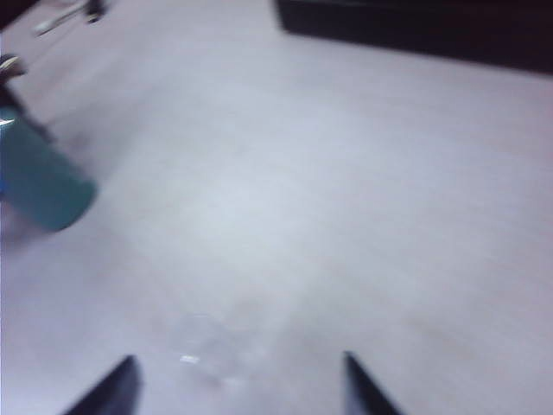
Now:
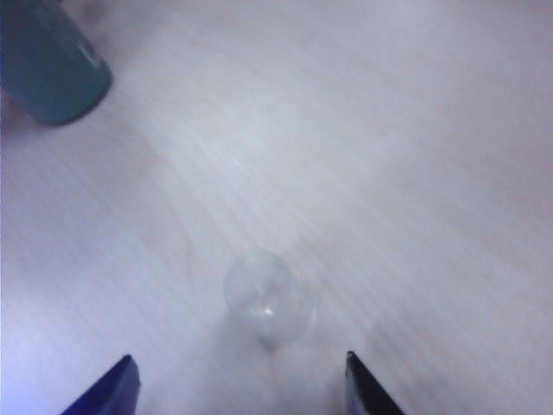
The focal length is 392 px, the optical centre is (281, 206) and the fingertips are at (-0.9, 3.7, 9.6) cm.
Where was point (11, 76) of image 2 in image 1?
[18, 202]
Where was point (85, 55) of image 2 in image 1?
[73, 180]
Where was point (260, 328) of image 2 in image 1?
[205, 371]
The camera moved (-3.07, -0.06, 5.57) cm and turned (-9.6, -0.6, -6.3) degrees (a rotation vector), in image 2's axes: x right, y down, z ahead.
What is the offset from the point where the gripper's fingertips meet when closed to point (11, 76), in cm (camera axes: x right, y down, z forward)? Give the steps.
Match in image 1: (18, 202)
Lens distortion: small
Without the rotation = (18, 202) rotated by (9.6, 0.6, 6.3) degrees = (24, 107)
Shift in y = 107 - 76 = 31 px
Pixels from centre = 107 - 206 = -99 px
Depth = (focal length × move down - pixels from centre × move ahead) / shift = (392 × (-0.06) - (-99) × 5.57) / 31 = (-23.52 - (-551.43)) / 31 = 527.91 / 31 = 17.0 cm
Right of the camera = (x - centre x) × depth / focal length = (11 - 281) × 17.0 / 392 = -11.7 cm
Down from the camera = (y - centre y) × depth / focal length = (76 - 206) × 17.0 / 392 = -5.6 cm
Offset = (right, down, depth) - fingertips = (-11.7, -5.6, 17.0) - (-0.9, 3.7, 9.6) = (-10.8, -9.3, 7.4) cm
Would closing now pinch that exact spot? no
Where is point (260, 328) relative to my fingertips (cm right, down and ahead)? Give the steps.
Match in image 1: (205, 371)
Lens distortion: small
Without the rotation = (205, 371) rotated by (9.6, 0.6, 6.3) degrees = (200, 290)
Shift in x = 200 - 260 = -60 px
Pixels from centre = 200 - 281 = -81 px
Depth = (focal length × move right - pixels from centre × move ahead) / shift = (392 × (-3.07) - (-81) × 5.57) / (-60) = (-1203.44 - (-451.17)) / (-60) = -752.27 / (-60) = 12.5 cm
Right of the camera = (x - centre x) × depth / focal length = (260 - 281) × 12.5 / 392 = -0.7 cm
Down from the camera = (y - centre y) × depth / focal length = (328 - 206) × 12.5 / 392 = 3.9 cm
Offset = (right, down, depth) - fingertips = (-0.7, 3.9, 12.5) - (-0.9, 3.7, 9.6) = (0.2, 0.2, 2.9) cm
Would closing now pinch that exact spot? no
